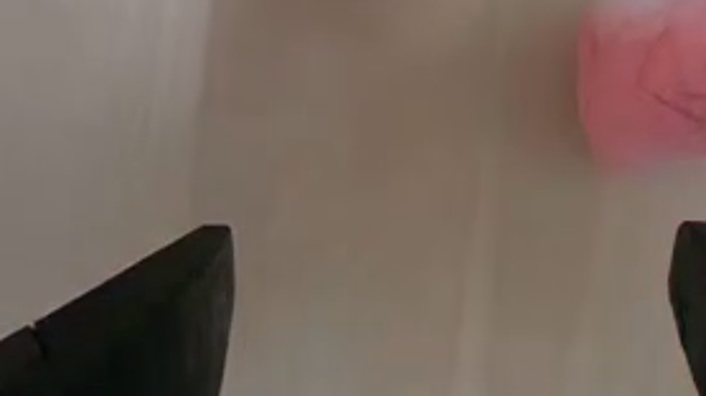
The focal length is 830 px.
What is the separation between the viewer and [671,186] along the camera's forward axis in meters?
0.12

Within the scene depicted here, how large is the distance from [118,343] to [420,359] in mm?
54

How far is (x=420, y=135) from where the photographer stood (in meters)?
0.11

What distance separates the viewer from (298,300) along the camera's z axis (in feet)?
0.37

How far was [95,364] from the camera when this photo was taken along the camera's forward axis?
68 mm

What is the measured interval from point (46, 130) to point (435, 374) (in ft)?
0.20

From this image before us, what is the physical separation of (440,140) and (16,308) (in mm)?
60

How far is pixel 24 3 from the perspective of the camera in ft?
0.34

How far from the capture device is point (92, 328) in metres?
0.07

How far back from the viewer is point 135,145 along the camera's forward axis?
108 mm

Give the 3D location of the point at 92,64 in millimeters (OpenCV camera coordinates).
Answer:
(-34, -17, 106)

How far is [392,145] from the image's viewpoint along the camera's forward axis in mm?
112

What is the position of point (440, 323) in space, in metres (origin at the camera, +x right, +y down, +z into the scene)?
(0.012, 0.017, 0.116)

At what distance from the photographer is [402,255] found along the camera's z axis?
0.373 feet

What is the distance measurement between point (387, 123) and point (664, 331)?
0.04m

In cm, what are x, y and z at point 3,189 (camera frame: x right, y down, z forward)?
(-4.5, -0.1, 10.6)

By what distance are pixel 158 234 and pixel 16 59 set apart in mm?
29
